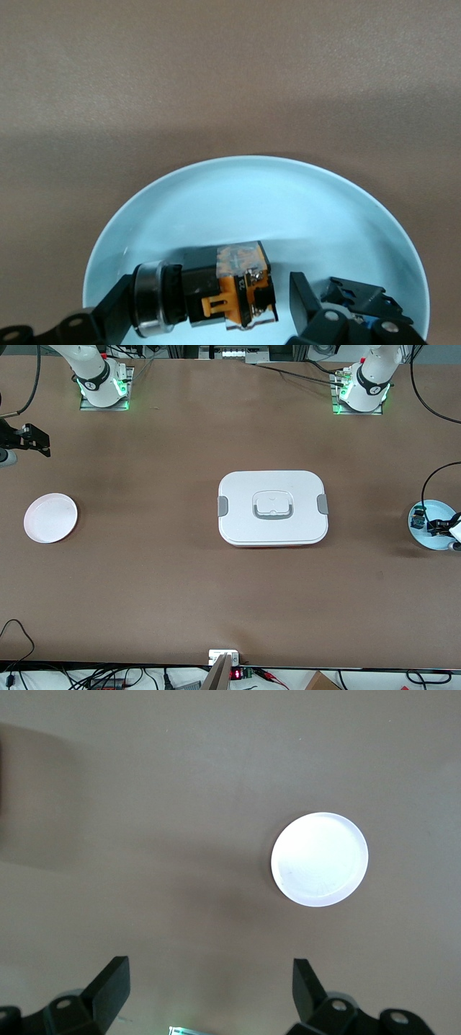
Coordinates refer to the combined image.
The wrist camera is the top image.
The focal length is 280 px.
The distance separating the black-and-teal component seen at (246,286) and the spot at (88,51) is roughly 5.4 inches.
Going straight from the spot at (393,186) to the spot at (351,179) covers 0.9 inches.
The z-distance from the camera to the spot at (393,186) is 5.7 inches.
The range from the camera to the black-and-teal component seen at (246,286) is 5.0 inches.
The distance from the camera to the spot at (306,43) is 5.2 inches.
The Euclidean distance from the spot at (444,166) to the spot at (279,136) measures 3.4 inches.
